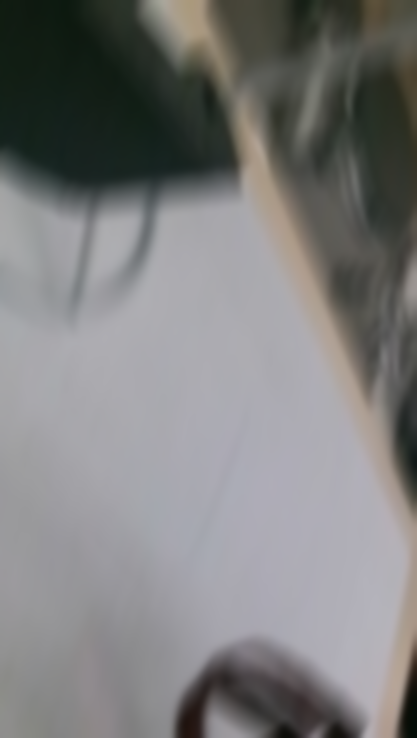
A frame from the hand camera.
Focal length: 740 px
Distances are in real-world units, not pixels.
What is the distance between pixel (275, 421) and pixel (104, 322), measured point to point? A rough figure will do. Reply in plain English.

The distance is about 17 cm.

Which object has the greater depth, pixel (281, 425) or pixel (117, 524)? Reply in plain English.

Looks like pixel (281, 425).

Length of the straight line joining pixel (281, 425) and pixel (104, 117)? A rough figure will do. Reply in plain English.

Around 41 cm, point to point.

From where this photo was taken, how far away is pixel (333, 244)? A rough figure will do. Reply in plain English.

It's 220 cm away.

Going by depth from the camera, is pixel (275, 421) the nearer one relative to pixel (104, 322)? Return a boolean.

false

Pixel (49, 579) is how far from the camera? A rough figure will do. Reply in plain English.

I'd say 30 cm.

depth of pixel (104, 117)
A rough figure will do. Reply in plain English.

8 cm from the camera.

